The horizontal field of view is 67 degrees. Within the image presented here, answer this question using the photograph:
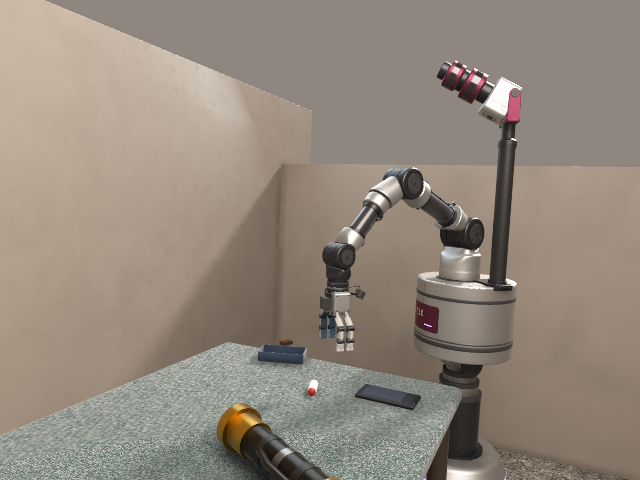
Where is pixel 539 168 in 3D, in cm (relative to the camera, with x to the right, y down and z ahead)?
(110.2, -35.9, 243.5)

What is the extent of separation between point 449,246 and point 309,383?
69.6 centimetres

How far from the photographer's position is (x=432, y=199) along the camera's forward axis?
1.557m

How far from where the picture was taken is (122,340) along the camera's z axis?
6.575ft

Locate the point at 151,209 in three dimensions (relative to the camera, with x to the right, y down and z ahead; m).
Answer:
(-0.728, -0.132, 2.096)

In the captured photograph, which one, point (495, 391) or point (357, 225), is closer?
point (357, 225)

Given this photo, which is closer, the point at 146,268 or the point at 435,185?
the point at 146,268

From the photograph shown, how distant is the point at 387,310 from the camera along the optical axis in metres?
2.820

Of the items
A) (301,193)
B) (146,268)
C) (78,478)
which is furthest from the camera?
(301,193)

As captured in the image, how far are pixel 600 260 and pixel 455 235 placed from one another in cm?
111.9

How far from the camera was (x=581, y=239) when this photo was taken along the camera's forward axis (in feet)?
7.786

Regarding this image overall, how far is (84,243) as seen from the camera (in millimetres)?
1805

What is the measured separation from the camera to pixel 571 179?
7.799ft

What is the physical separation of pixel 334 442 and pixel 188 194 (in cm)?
150.6

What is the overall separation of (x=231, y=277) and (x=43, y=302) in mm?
1098

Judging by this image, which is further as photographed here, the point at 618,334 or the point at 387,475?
the point at 618,334

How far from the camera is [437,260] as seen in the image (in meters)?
2.680

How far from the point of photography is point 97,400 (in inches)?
51.46

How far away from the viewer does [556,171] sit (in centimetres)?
240.3

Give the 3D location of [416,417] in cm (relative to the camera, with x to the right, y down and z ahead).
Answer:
(25.6, 47.1, 128.8)

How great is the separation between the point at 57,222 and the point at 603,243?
2.371 meters

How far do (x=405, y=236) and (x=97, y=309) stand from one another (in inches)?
64.12

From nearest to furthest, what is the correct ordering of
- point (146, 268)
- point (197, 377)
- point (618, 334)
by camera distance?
point (197, 377) < point (146, 268) < point (618, 334)
